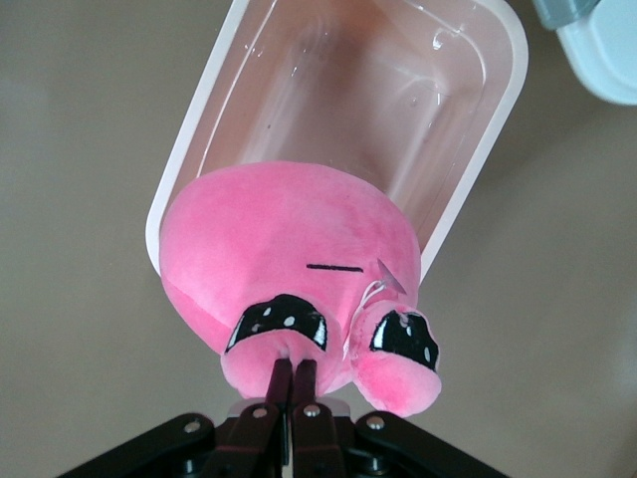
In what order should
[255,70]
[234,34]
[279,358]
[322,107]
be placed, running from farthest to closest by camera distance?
1. [322,107]
2. [255,70]
3. [234,34]
4. [279,358]

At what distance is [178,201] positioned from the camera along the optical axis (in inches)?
8.90

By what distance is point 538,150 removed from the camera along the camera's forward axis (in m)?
0.447

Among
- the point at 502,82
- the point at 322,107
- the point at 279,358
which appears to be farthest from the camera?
the point at 322,107

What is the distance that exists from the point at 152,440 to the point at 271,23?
362 millimetres

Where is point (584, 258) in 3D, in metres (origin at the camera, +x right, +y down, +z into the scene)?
(0.320, 0.022, 0.464)

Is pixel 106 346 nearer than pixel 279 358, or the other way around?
pixel 279 358

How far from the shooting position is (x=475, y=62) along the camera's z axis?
366 millimetres

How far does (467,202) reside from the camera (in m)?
0.459

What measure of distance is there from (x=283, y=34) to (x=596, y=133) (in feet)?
1.229

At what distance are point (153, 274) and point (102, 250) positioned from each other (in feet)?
0.234

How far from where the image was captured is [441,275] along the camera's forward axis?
18.55 inches

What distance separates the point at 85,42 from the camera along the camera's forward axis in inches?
17.45

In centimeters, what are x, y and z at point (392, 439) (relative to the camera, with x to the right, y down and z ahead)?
(1.9, 5.3, 10.1)

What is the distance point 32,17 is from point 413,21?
0.431 meters

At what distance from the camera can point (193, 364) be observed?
1.634 feet

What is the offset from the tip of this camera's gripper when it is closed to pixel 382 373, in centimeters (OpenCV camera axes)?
(3.7, -0.3, 0.1)

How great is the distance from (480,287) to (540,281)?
0.074 metres

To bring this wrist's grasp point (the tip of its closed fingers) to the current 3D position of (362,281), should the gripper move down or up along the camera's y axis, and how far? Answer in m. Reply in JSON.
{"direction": "up", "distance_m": 0.039}

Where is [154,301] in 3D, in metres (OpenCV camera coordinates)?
(-0.211, 0.077, 0.486)

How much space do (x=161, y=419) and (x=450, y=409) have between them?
0.381 m

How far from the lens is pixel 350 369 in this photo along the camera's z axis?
17.4 cm

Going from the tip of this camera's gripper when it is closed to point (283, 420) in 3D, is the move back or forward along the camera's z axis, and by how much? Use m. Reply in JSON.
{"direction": "back", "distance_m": 0.039}

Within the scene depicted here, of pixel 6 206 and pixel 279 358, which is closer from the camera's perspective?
pixel 279 358

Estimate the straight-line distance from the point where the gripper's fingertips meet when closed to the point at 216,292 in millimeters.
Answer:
61

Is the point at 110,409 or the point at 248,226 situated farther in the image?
the point at 110,409

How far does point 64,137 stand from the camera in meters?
0.461
